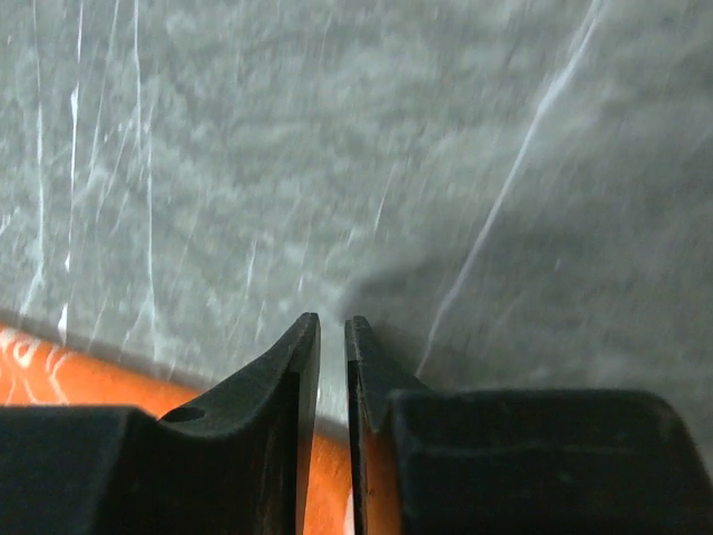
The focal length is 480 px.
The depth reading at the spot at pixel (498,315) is 13 cm.
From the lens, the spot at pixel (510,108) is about 12 cm away.
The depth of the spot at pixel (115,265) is 23 cm.
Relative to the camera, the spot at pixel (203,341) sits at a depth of 20 cm.
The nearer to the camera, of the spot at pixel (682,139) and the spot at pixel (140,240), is the spot at pixel (682,139).
